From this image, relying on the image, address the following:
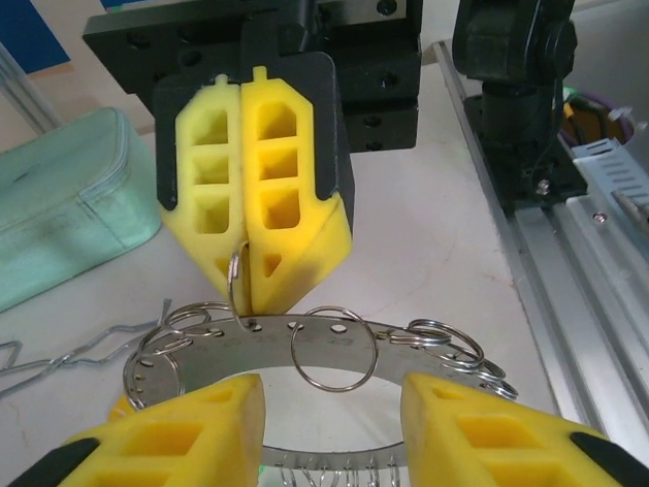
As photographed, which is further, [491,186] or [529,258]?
[491,186]

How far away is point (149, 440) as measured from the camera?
7.0 centimetres

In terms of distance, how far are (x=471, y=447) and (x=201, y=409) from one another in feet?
0.153

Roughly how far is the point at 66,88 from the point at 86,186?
45.8cm

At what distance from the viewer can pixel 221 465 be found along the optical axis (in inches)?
2.47

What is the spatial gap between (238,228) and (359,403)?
20.4 cm

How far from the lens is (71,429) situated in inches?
12.54

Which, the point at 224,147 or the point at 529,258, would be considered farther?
the point at 529,258

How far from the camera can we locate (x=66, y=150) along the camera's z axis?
0.507 metres

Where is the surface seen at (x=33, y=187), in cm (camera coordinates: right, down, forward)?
(-32.5, -6.3, 44.9)

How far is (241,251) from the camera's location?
105 millimetres

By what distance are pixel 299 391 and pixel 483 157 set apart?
11.35 inches

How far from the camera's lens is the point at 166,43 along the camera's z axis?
0.391 ft

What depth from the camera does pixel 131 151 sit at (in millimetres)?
481

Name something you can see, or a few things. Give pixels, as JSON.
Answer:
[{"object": "band", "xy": [398, 348]}]

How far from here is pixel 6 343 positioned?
41.1cm

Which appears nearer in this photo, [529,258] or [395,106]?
[395,106]

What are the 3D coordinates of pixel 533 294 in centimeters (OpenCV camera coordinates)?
(15.1, 3.7, 29.1)
